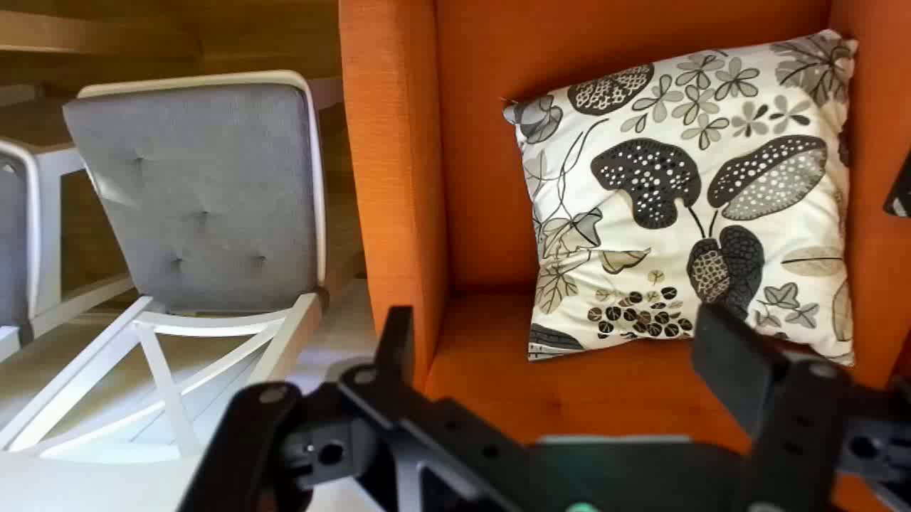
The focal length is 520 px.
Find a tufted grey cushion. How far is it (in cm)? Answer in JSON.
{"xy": [207, 192], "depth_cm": 91.1}
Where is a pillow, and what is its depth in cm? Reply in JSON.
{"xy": [687, 207], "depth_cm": 69.4}
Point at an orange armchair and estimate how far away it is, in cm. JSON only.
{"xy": [395, 143], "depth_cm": 64.7}
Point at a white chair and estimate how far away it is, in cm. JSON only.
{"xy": [171, 398], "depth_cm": 80.8}
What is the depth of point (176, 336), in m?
0.96
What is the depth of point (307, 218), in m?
0.91
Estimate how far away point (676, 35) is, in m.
0.73
